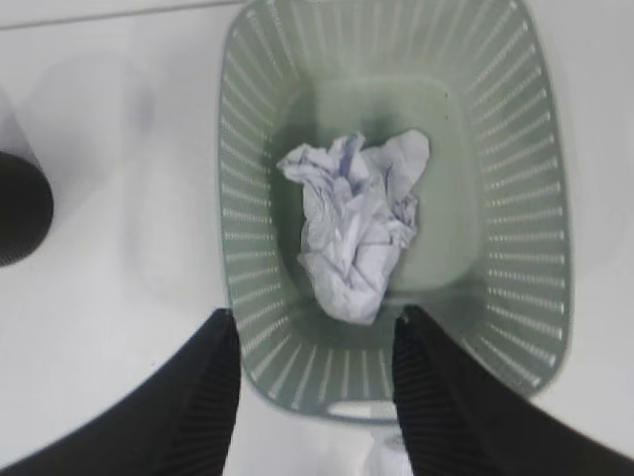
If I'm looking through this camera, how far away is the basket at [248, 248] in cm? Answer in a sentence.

In camera coordinates, the basket has a depth of 25.9 cm.

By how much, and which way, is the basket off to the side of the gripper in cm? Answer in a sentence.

The off-center distance of the basket from the gripper centerline is 3.3 cm to the left.

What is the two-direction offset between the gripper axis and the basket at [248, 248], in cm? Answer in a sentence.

To line the gripper up with the basket at [248, 248] in its own frame, it should move 3.3 cm to the left and 4.8 cm down.

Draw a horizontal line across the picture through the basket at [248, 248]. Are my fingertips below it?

Yes.

